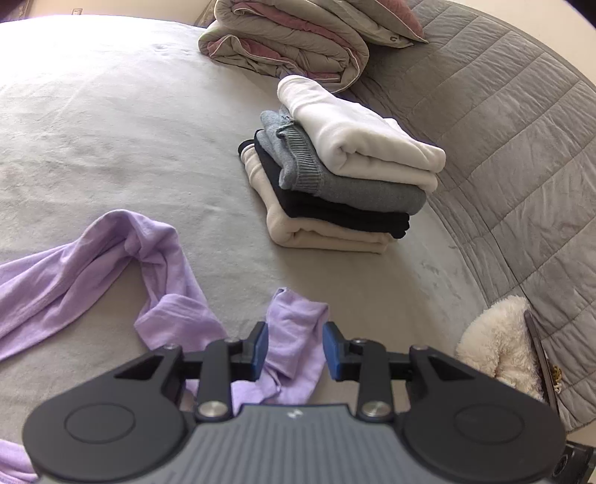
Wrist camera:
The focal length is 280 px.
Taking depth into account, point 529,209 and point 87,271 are 733 mm apart.
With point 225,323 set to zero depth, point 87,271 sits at -53 mm.
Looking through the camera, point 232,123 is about 413 mm away.
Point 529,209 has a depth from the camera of 437 mm.
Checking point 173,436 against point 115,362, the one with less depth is point 173,436.
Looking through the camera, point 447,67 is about 594 mm away.
